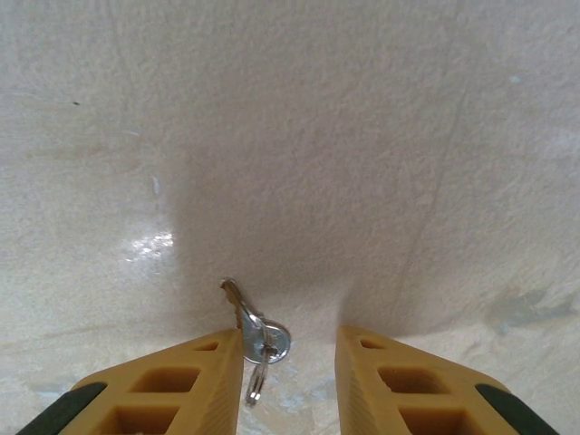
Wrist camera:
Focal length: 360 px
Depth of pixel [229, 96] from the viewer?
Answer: approximately 6.6 centimeters
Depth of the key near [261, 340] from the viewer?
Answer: approximately 9.6 centimeters
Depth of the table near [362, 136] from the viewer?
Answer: approximately 6.9 centimeters
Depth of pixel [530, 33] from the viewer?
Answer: approximately 6.0 centimeters
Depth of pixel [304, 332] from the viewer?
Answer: approximately 9.5 centimeters
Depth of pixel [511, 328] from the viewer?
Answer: approximately 9.4 centimeters
